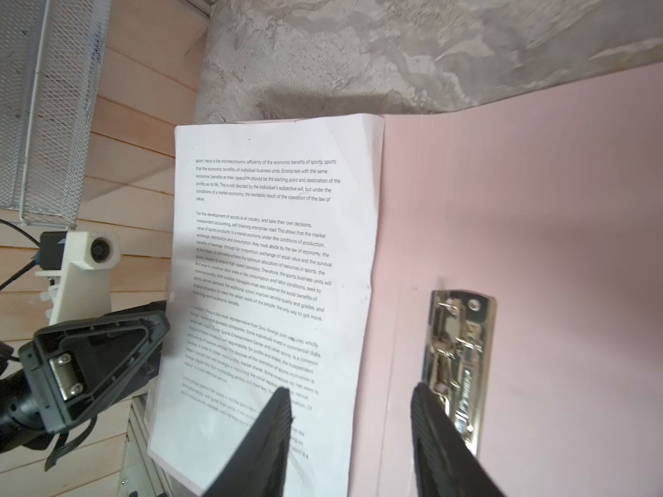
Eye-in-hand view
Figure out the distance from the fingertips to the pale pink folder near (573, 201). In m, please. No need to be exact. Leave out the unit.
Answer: 0.14
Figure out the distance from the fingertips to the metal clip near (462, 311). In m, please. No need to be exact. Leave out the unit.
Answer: 0.10
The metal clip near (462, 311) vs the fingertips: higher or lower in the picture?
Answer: higher
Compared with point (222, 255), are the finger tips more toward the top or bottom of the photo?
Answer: bottom
